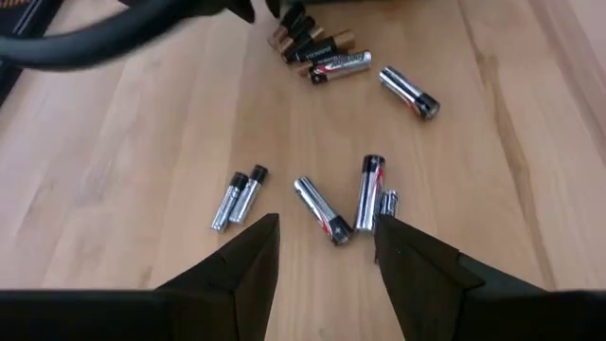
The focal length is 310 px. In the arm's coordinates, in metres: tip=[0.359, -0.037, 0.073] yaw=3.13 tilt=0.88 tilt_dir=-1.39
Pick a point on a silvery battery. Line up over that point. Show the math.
Silvery battery: pixel (373, 164)
Where the gripper would land: (355, 272)
Error right in the picture ≈ 0.017 m
Error up in the picture ≈ 0.062 m
Picture right, in the arm's axes = (cos(yaw), sin(yaw)) = (cos(3.13), sin(3.13)) = (-1.000, 0.012)
Picture up, in the arm's axes = (-sin(yaw), cos(yaw)) = (-0.012, -1.000)
Move = error right × picture right + error up × picture up = 0.017 × (-1.000, 0.012) + 0.062 × (-0.012, -1.000) = (-0.018, -0.062) m
Target = tip + move = (0.359, -0.037) + (-0.018, -0.062) = (0.341, -0.099) m
Length of the move = √((-0.018)² + (-0.062)²) = 0.065 m
Lined up already (within 0.02 m)? 0.065 ≥ 0.02, so no
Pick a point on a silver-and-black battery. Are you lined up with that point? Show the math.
Silver-and-black battery: pixel (333, 224)
Where the gripper would land: (355, 272)
Error right in the picture ≈ -0.010 m
Error up in the picture ≈ 0.026 m
Picture right, in the arm's axes = (cos(yaw), sin(yaw)) = (cos(3.13), sin(3.13)) = (-1.000, 0.012)
Picture up, in the arm's axes = (-sin(yaw), cos(yaw)) = (-0.012, -1.000)
Move = error right × picture right + error up × picture up = -0.010 × (-1.000, 0.012) + 0.026 × (-0.012, -1.000) = (0.010, -0.026) m
Target = tip + move = (0.359, -0.037) + (0.010, -0.026) = (0.369, -0.063) m
Length of the move = √(0.010² + (-0.026)²) = 0.028 m
Lined up (within 0.02 m)? 0.028 ≥ 0.02, so no
